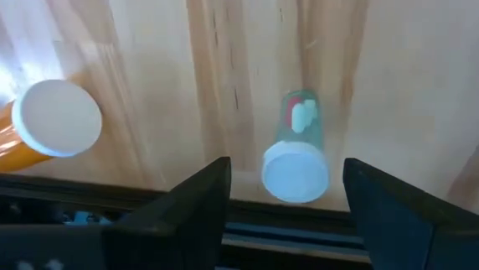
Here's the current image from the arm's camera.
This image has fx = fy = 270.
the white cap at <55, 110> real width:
46 millimetres
